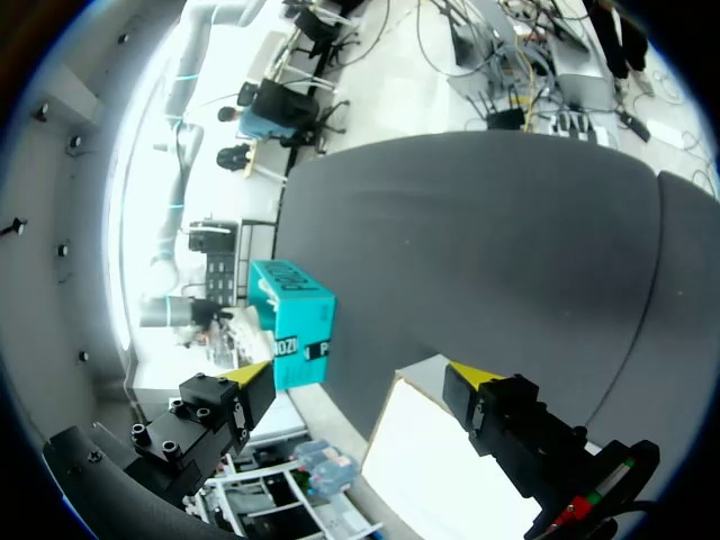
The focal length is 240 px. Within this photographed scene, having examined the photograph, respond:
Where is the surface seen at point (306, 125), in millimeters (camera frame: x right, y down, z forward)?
(-539, -1513, 2001)

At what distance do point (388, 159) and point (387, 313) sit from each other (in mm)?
324

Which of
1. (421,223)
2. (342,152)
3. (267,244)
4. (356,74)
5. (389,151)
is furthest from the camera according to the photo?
(267,244)

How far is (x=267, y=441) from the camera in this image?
7.399ft

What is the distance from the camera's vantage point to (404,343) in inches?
16.63

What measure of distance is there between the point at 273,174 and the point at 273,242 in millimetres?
1081

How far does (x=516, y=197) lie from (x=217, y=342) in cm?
372.9

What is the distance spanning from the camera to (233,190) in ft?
8.791

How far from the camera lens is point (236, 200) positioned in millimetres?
2746

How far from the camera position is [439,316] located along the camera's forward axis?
0.364 metres

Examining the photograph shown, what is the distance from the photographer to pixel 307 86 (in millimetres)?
2668

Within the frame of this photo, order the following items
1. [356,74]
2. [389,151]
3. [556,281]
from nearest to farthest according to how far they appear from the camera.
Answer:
[556,281]
[389,151]
[356,74]

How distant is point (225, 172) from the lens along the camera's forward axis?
2545mm

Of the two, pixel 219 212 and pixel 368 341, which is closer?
pixel 368 341

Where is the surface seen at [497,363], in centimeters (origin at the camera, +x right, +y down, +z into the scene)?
(19.2, 12.3, 27.6)

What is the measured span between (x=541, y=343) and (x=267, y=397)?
11.99 inches

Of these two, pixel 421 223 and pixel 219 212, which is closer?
pixel 421 223

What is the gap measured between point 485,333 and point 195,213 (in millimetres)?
3314

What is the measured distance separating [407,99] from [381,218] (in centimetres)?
148.2

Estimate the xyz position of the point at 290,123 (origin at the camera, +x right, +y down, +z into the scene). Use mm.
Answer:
(-647, -1424, 1817)

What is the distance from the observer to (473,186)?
312mm

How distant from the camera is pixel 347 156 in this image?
599mm

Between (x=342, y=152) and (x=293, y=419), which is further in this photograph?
(x=293, y=419)
